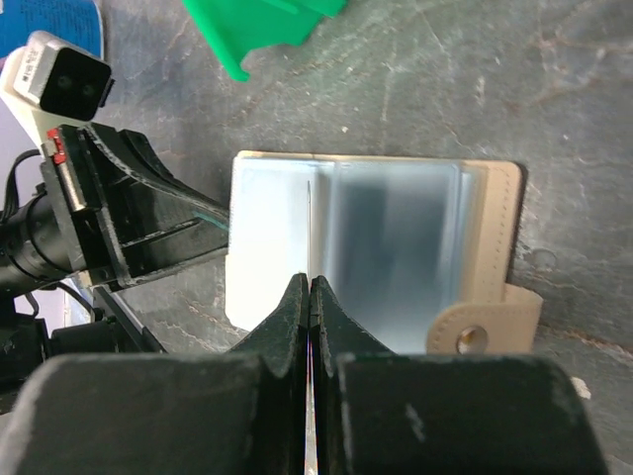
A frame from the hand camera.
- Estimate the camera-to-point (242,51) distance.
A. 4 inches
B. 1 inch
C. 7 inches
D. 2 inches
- C.
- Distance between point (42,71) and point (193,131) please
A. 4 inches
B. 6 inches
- A.
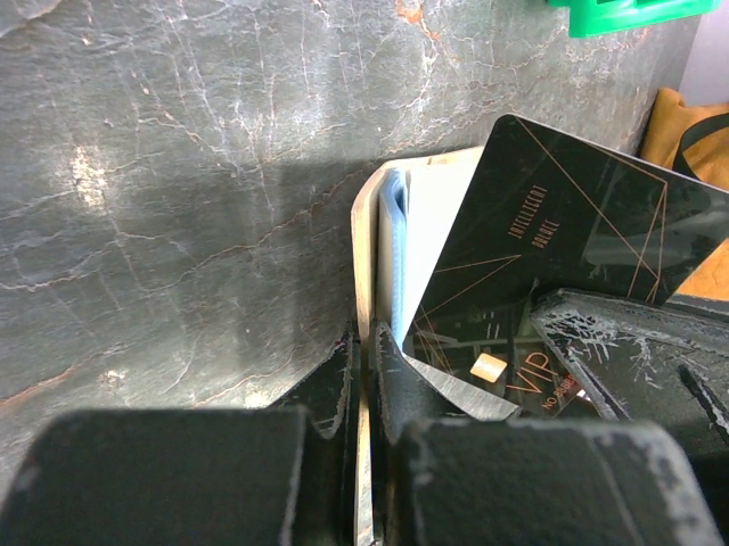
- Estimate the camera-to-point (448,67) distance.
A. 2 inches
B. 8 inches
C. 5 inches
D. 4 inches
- B.
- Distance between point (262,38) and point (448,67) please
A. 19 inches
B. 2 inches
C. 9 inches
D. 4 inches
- D.
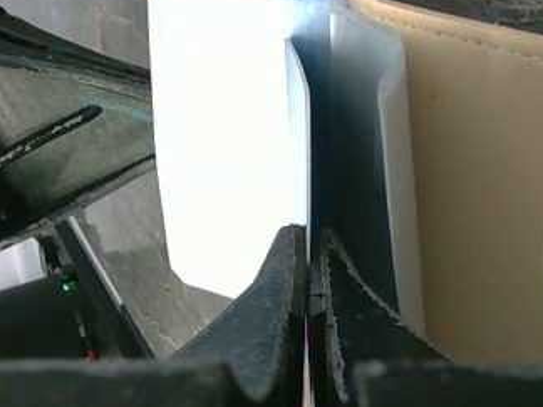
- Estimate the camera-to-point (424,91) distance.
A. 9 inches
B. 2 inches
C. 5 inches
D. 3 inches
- C.
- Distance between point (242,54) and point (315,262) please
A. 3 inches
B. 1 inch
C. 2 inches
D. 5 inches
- A.
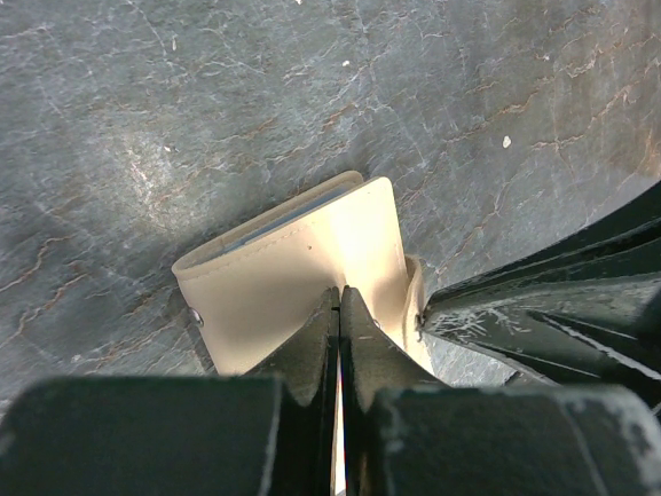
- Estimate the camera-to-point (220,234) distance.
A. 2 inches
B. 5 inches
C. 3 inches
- B.
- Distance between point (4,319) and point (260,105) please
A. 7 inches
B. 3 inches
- B.
